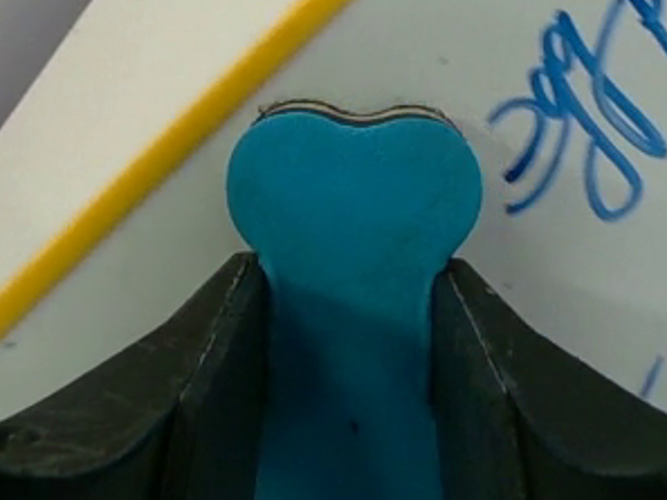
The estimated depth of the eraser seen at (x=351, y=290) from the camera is 136 mm.
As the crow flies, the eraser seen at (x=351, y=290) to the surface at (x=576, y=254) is 53 mm.
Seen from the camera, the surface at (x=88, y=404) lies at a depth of 86 mm.
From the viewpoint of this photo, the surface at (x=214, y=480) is 94 mm away.
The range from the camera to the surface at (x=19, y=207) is 475 mm.
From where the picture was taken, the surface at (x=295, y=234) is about 135 mm away.
